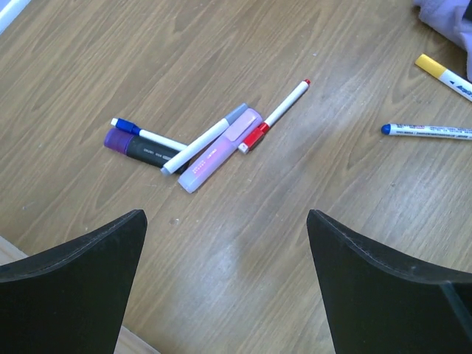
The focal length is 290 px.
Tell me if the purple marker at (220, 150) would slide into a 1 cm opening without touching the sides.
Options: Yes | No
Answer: No
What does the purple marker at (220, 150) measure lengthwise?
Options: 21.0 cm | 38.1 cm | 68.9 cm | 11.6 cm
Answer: 11.6 cm
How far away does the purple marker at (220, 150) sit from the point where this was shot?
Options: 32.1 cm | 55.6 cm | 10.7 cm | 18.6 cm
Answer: 32.1 cm
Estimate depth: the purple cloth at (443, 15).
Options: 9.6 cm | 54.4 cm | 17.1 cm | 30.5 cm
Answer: 30.5 cm
